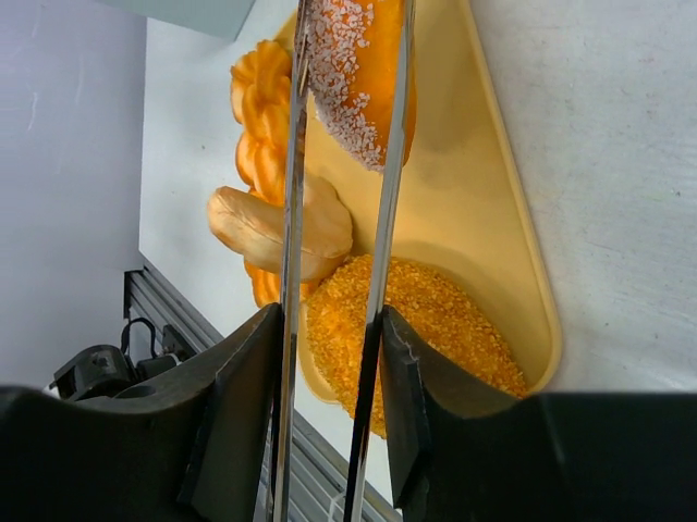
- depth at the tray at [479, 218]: 23.6 cm.
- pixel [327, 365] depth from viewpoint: 25.0 cm.
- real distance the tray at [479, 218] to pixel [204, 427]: 20.1 cm.
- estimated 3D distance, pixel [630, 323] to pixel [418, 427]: 16.8 cm.
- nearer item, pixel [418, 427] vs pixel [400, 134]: Pixel [418, 427].
